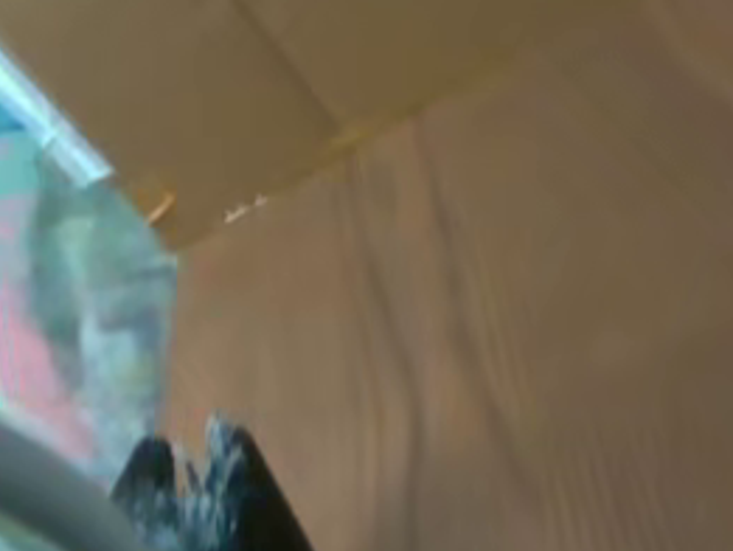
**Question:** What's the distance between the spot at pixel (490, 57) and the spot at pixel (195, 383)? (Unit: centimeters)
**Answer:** 36.5cm

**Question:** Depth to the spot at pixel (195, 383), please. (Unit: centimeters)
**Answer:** 70.3cm

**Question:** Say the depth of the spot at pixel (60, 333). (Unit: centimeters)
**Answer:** 95.0cm

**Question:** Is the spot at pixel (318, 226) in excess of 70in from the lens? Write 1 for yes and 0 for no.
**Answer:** 0

